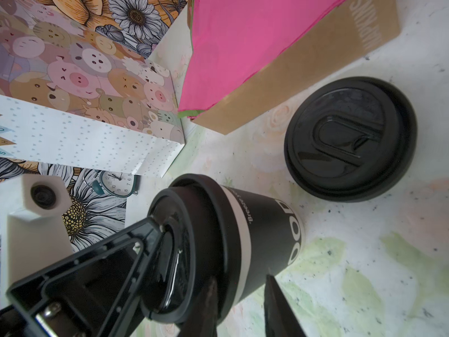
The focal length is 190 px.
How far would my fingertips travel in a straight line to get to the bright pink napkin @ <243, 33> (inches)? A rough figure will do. 9 in
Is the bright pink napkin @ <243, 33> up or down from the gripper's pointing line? Up
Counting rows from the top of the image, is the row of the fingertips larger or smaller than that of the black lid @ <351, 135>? Larger
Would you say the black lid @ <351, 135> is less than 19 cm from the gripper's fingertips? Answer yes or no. Yes
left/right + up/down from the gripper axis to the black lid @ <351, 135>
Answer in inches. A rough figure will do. 3 in to the right, 2 in up
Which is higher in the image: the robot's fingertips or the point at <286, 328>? The robot's fingertips
